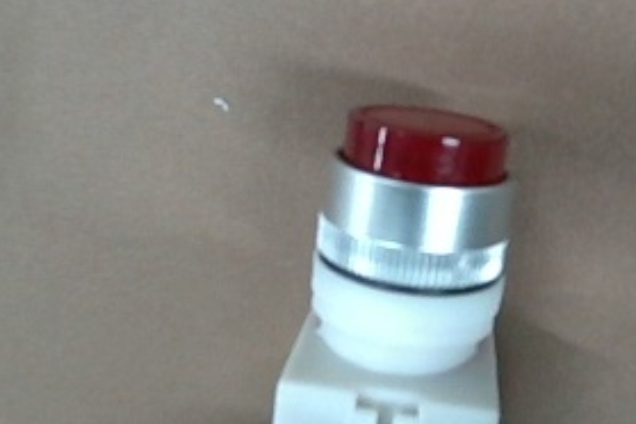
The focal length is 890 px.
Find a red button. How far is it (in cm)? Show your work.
Pixel: (425, 147)
Endpoints: (346, 137), (507, 153)
Size in pixels = √((507 - 346)² + (153 - 137)²) = 162 px
Physical size ≈ 2.2 cm
Depth = focal length · physical size / size in pixels = 890 · 2.2 / 162 = 12.1 cm
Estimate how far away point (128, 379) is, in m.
0.17
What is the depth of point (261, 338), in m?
0.16
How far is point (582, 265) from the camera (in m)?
0.15
